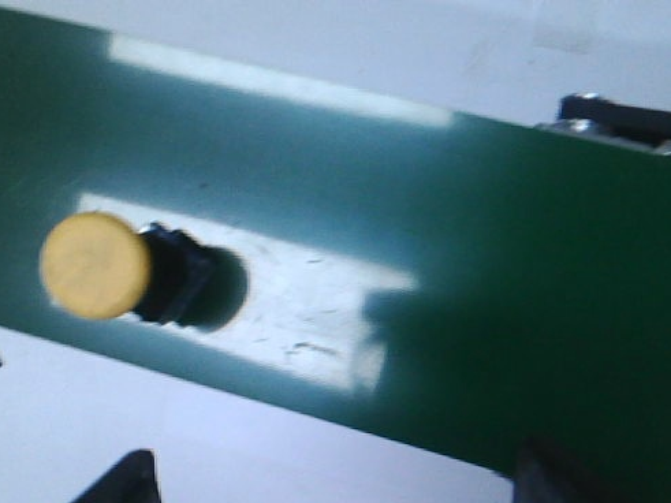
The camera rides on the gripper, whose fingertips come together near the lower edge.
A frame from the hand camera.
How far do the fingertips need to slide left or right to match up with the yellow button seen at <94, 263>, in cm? It comes to 8.4cm to the left.
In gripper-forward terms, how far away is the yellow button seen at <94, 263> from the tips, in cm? Approximately 12.2cm.
